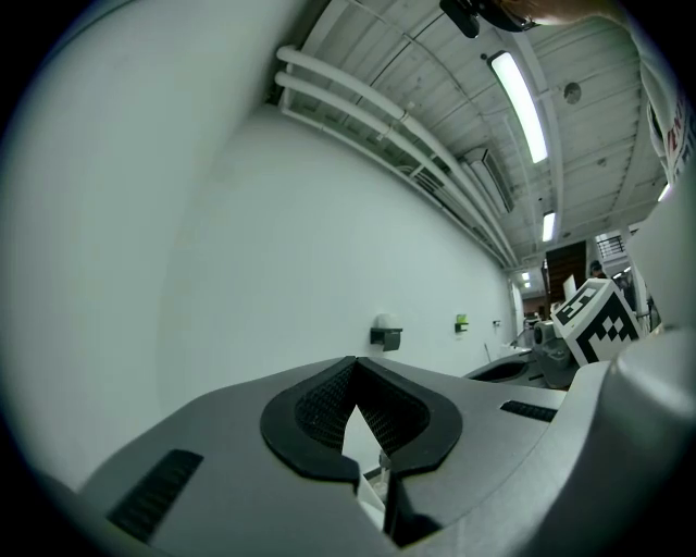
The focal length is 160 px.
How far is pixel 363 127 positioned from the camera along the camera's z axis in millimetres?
1293

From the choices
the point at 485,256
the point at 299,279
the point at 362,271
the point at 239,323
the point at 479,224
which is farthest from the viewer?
the point at 485,256

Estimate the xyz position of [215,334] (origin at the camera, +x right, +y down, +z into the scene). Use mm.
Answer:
(-562, 239, 543)

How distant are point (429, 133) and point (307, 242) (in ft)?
4.385

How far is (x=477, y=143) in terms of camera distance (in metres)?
1.230

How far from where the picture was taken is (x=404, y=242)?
134.0 cm

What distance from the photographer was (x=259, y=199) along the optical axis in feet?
2.486

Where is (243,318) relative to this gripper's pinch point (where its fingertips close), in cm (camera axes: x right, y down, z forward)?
(-47.8, 12.7, 51.1)

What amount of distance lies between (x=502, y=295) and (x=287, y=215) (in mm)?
4978

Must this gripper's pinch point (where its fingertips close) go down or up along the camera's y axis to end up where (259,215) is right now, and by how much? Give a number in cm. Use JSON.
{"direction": "up", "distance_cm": 36.1}

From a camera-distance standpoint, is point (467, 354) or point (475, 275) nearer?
point (467, 354)

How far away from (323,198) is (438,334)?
1473 mm

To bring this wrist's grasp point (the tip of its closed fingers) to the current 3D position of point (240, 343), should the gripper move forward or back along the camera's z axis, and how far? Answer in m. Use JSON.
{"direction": "forward", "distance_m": 0.483}

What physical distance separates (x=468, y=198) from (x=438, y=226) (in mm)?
600

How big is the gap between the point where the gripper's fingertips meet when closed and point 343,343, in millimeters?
811

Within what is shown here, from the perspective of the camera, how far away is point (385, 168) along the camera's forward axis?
1480 millimetres

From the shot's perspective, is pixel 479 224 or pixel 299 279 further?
pixel 479 224

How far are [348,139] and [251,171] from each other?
855 mm

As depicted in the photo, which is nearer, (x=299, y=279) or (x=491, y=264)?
(x=299, y=279)

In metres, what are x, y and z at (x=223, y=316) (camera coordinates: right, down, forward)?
(-0.540, 0.166, 0.577)

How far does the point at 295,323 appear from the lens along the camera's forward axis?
29.29 inches

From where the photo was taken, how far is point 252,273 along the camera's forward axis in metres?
0.683

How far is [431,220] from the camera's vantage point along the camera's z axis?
1740 mm

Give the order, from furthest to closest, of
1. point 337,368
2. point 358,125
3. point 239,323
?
point 358,125 → point 239,323 → point 337,368

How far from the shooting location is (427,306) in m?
1.347

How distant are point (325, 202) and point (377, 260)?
20.29 inches

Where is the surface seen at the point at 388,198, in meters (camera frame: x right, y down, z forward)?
(0.322, -0.694, 1.368)
